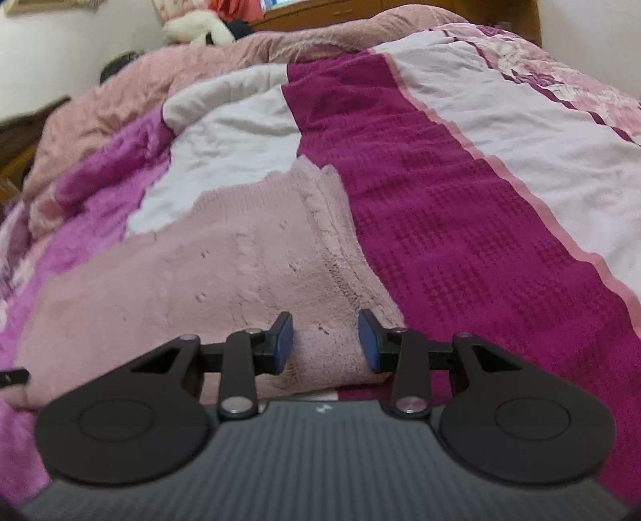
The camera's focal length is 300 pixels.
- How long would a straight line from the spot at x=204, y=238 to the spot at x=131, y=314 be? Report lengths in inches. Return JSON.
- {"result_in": 4.0}
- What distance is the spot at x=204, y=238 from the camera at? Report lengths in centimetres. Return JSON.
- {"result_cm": 26.6}
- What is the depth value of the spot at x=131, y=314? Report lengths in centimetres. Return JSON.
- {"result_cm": 21.3}
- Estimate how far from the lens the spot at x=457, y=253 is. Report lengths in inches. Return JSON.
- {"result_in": 7.3}
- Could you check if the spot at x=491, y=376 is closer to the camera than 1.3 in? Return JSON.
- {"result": false}
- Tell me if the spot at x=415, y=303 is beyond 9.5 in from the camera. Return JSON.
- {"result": false}
